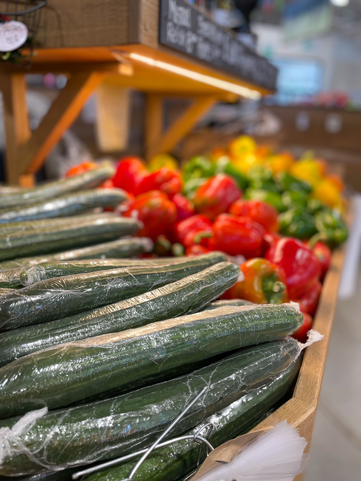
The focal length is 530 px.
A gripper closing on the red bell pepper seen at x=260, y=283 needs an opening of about 8 centimeters.
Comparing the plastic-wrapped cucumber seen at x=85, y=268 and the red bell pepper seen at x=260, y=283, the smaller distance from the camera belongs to the plastic-wrapped cucumber.
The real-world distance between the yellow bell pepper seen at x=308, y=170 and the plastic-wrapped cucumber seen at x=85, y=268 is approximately 99 centimeters.
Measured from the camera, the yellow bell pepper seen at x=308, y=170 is 143 centimeters away.
